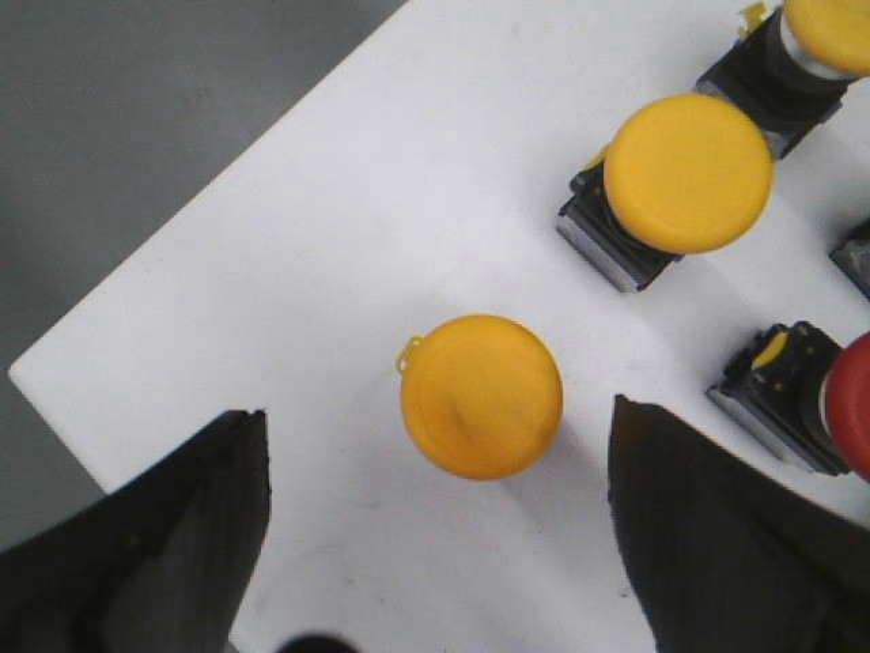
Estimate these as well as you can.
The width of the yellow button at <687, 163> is 39 mm.
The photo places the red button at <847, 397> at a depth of 155 mm.
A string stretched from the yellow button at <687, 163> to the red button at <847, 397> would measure 65 mm.
